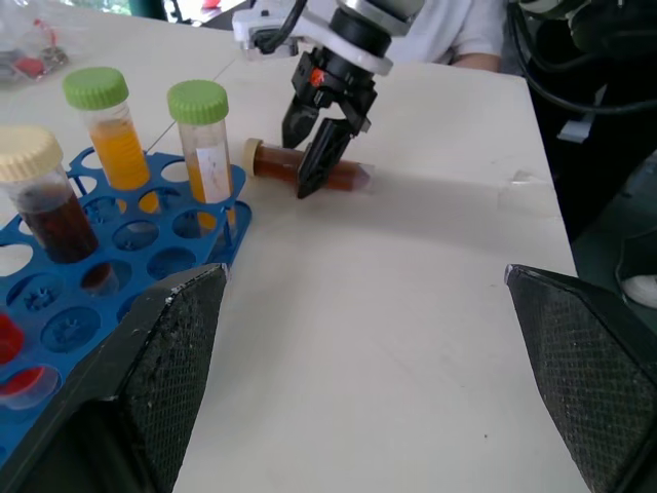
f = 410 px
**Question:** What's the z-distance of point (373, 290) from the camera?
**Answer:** 29.8 cm

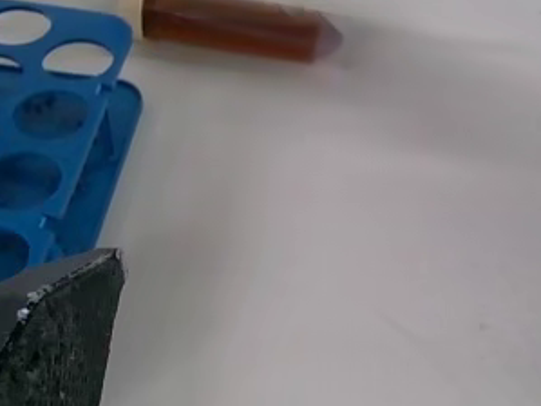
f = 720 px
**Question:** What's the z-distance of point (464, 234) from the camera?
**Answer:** 31.3 cm

